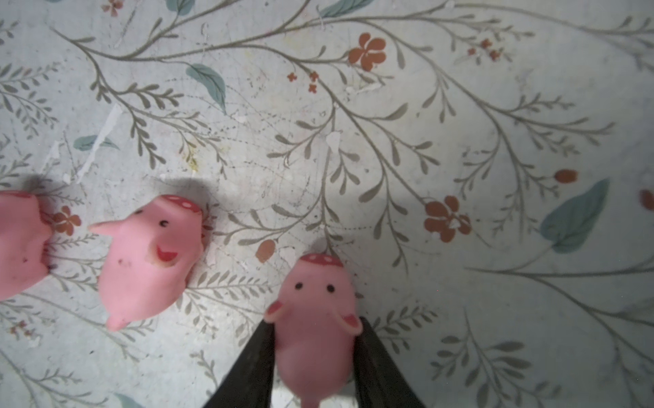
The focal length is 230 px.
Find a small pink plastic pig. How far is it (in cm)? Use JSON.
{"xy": [155, 250], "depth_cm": 8.4}
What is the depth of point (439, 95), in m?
0.10
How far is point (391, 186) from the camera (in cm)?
9.9
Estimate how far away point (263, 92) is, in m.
0.10
